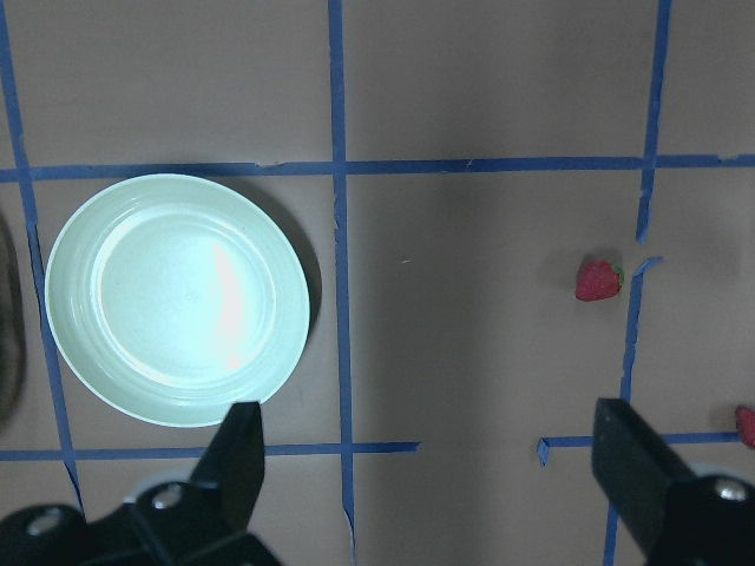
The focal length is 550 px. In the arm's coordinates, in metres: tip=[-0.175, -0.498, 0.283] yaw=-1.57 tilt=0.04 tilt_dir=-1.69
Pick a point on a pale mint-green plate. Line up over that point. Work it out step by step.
Pale mint-green plate: at (177, 297)
Spot straight below the gripper: (393, 253)
Error right in the picture: about -0.173 m
Error up in the picture: about -0.031 m
Picture right, in the arm's axes = (cos(yaw), sin(yaw)) = (cos(-1.57), sin(-1.57)) = (0.001, -1.000)
Picture up, in the arm's axes = (-sin(yaw), cos(yaw)) = (1.000, 0.001)
Move = error right * picture right + error up * picture up = -0.173 * (0.001, -1.000) + (-0.031) * (1.000, 0.001) = (-0.031, 0.173) m
Target = tip + move = (-0.175, -0.498) + (-0.031, 0.173) = (-0.206, -0.325) m
Distance to move = sqrt((-0.031)^2 + 0.173^2) = 0.176 m
Lined up before the move (within 0.02 m)? 0.176 >= 0.02, so no
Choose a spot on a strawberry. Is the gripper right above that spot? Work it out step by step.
Strawberry: at (602, 277)
Spot straight below the gripper: (393, 253)
Error right in the picture: about 0.158 m
Error up in the picture: about -0.017 m
Picture right, in the arm's axes = (cos(yaw), sin(yaw)) = (cos(-1.57), sin(-1.57)) = (0.001, -1.000)
Picture up, in the arm's axes = (-sin(yaw), cos(yaw)) = (1.000, 0.001)
Move = error right * picture right + error up * picture up = 0.158 * (0.001, -1.000) + (-0.017) * (1.000, 0.001) = (-0.017, -0.158) m
Target = tip + move = (-0.175, -0.498) + (-0.017, -0.158) = (-0.192, -0.656) m
Distance to move = sqrt((-0.017)^2 + (-0.158)^2) = 0.159 m
Lined up (within 0.02 m)? 0.159 >= 0.02, so no
